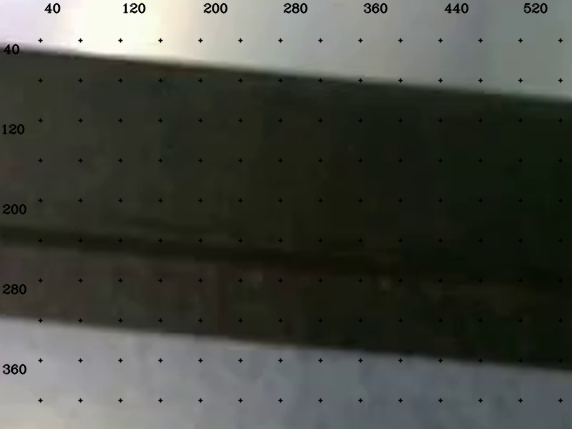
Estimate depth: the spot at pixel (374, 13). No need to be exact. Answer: Looks like 9 inches.
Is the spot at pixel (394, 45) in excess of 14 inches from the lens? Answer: no
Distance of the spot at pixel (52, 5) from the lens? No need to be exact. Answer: The camera is 9 inches from the spot at pixel (52, 5).
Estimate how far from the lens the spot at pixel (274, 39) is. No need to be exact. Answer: Around 9 inches.
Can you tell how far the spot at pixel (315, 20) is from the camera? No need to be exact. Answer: The spot at pixel (315, 20) sits about 9 inches away.
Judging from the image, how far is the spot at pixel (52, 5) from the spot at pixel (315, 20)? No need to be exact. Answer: approx 3 inches
